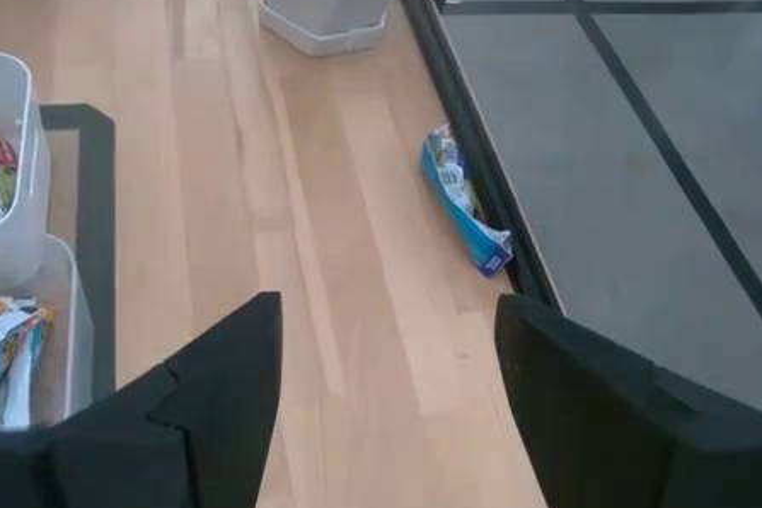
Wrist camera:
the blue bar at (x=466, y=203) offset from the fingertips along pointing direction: 32.9cm
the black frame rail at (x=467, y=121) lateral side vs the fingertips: right
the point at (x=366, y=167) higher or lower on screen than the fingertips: higher
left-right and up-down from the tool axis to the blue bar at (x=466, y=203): 9.0cm right, 7.2cm down
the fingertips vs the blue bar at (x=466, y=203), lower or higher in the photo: lower
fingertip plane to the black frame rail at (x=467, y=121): 40.8cm
